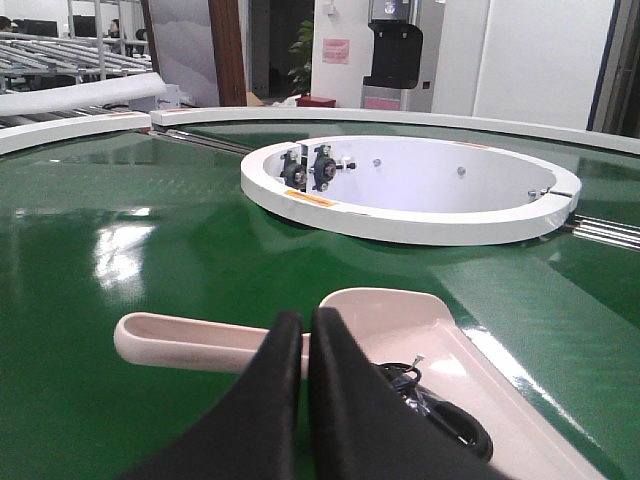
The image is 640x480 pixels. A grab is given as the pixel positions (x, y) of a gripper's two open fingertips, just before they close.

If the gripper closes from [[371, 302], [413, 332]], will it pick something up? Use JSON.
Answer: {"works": true}

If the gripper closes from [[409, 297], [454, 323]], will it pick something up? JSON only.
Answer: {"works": false, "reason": "off_balance"}

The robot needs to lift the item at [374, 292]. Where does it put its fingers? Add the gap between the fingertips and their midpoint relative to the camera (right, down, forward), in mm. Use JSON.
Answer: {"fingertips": [[336, 314], [354, 325]], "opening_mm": 21, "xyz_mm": [33, 84, 412]}

